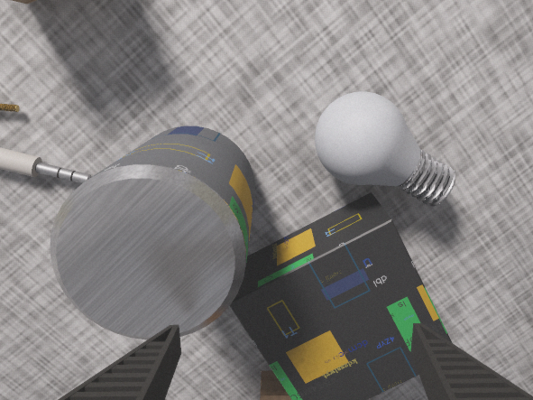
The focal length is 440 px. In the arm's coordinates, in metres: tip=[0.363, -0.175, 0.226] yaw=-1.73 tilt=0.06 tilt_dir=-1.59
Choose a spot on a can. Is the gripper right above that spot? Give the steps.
Can: at (158, 235)
Where the gripper would land: (286, 220)
Error right in the picture ≈ -0.051 m
Error up in the picture ≈ 0.035 m (measured parallel to the ground, though from here the point appears below the landing spot)
Picture right, in the arm's axes = (cos(yaw), sin(yaw)) = (cos(-1.73), sin(-1.73)) = (-0.159, -0.987)
Picture up, in the arm's axes = (-sin(yaw), cos(yaw)) = (0.987, -0.159)
Move = error right * picture right + error up * picture up = -0.051 * (-0.159, -0.987) + 0.035 * (0.987, -0.159) = (0.043, 0.045) m
Goal = tip + move = (0.363, -0.175) + (0.043, 0.045) = (0.406, -0.130) m
Length of the move = sqrt(0.043^2 + 0.045^2) = 0.062 m
Lined up (within 0.02 m)? 0.062 >= 0.02, so no
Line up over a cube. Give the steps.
Cube: at (273, 391)
Where the gripper would land: (286, 220)
Error right in the picture ≈ -0.009 m
Error up in the picture ≈ -0.114 m
Picture right, in the arm's axes = (cos(yaw), sin(yaw)) = (cos(-1.73), sin(-1.73)) = (-0.159, -0.987)
Picture up, in the arm's axes = (-sin(yaw), cos(yaw)) = (0.987, -0.159)
Move = error right * picture right + error up * picture up = -0.009 * (-0.159, -0.987) + (-0.114) * (0.987, -0.159) = (-0.111, 0.027) m
Goal = tip + move = (0.363, -0.175) + (-0.111, 0.027) = (0.252, -0.148) m
Length of the move = sqrt((-0.111)^2 + 0.027^2) = 0.114 m
Lined up before the move (within 0.02 m)? 0.114 >= 0.02, so no
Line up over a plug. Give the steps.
Plug: at (22, 163)
Where the gripper would land: (286, 220)
Error right in the picture ≈ -0.149 m
Error up in the picture ≈ 0.041 m
Picture right, in the arm's axes = (cos(yaw), sin(yaw)) = (cos(-1.73), sin(-1.73)) = (-0.159, -0.987)
Picture up, in the arm's axes = (-sin(yaw), cos(yaw)) = (0.987, -0.159)
Move = error right * picture right + error up * picture up = -0.149 * (-0.159, -0.987) + 0.041 * (0.987, -0.159) = (0.064, 0.141) m
Goal = tip + move = (0.363, -0.175) + (0.064, 0.141) = (0.427, -0.034) m
Length of the move = sqrt(0.064^2 + 0.141^2) = 0.155 m
Lined up before the move (within 0.02 m)? 0.155 >= 0.02, so no
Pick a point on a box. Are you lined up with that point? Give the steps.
Box: at (336, 307)
Where the gripper would land: (286, 220)
Error right in the picture ≈ 0.027 m
Error up in the picture ≈ -0.033 m
Picture right, in the arm's axes = (cos(yaw), sin(yaw)) = (cos(-1.73), sin(-1.73)) = (-0.159, -0.987)
Picture up, in the arm's axes = (-sin(yaw), cos(yaw)) = (0.987, -0.159)
Move = error right * picture right + error up * picture up = 0.027 * (-0.159, -0.987) + (-0.033) * (0.987, -0.159) = (-0.037, -0.021) m
Goal = tip + move = (0.363, -0.175) + (-0.037, -0.021) = (0.326, -0.196) m
Length of the move = sqrt((-0.037)^2 + (-0.021)^2) = 0.043 m
Lined up (within 0.02 m)? 0.043 >= 0.02, so no
